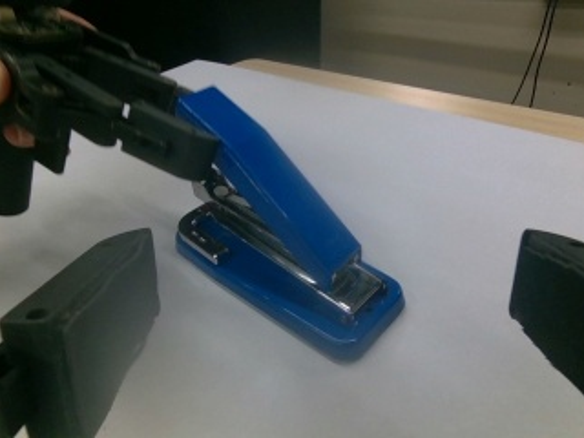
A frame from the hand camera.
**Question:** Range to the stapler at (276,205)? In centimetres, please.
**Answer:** 18 centimetres

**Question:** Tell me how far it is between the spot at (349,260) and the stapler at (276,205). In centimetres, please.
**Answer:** 4 centimetres

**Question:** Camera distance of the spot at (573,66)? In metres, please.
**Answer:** 1.14 metres

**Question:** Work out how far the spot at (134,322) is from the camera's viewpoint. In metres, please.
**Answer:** 0.08 metres

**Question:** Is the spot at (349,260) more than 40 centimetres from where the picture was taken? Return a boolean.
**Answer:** false

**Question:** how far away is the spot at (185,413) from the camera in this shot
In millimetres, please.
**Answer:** 158 millimetres

